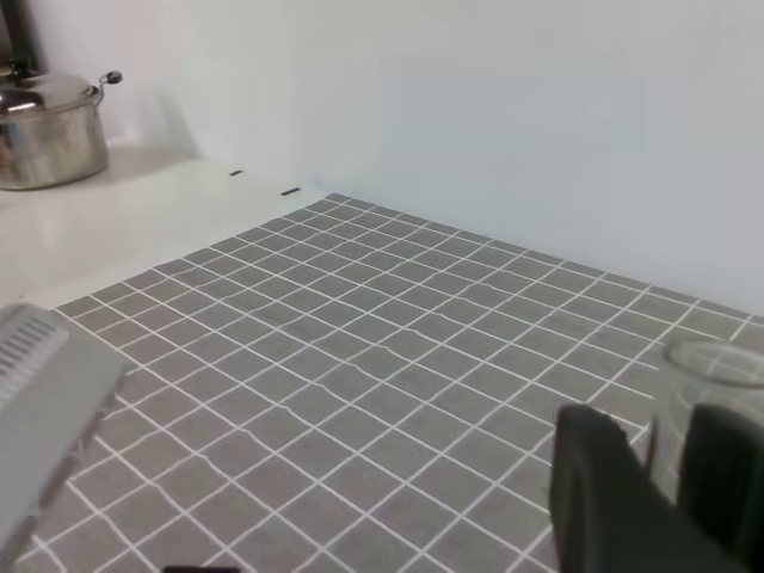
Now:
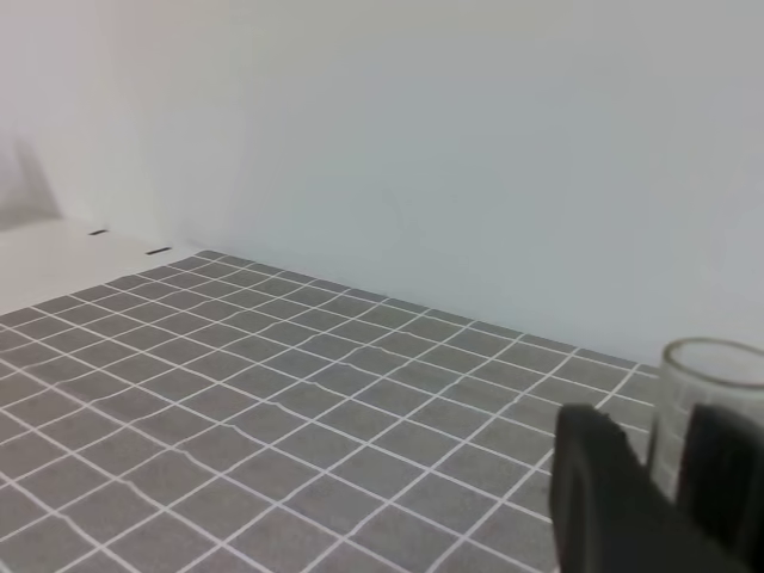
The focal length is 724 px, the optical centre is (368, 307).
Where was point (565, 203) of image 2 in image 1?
[644, 170]
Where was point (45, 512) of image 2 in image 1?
[273, 405]
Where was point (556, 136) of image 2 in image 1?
[640, 116]
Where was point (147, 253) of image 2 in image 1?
[282, 194]
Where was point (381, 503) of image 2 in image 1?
[499, 404]
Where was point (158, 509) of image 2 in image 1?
[346, 404]
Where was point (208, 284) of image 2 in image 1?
[341, 226]
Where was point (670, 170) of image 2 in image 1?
[732, 148]
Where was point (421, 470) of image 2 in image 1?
[527, 382]
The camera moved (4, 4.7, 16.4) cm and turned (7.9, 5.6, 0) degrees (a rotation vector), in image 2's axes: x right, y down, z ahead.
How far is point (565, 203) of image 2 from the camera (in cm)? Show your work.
In image 1: (644, 170)
Lens distortion: small
Corrected for the turn = (644, 170) rotated by (-7.9, -5.6, 0) degrees = (562, 274)
Shift in y = 274 - 203 = 71 px
Pixels from centre = 274 - 307 = -33 px
Depth = (focal length · move down - pixels from centre · move ahead) / shift = (724 · 4.7 - (-33) · 16.4) / 71 = (3402.8 - (-541.2)) / 71 = 3944 / 71 = 55.5 cm
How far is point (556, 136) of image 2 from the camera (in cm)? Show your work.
In image 1: (640, 116)
Lens distortion: small
Corrected for the turn = (640, 116) rotated by (-7.9, -5.6, 0) degrees = (556, 224)
Shift in y = 224 - 136 = 88 px
Pixels from centre = 224 - 307 = -83 px
Depth = (focal length · move down - pixels from centre · move ahead) / shift = (724 · 4.7 - (-83) · 16.4) / 88 = (3402.8 - (-1361.2)) / 88 = 4764 / 88 = 54.1 cm
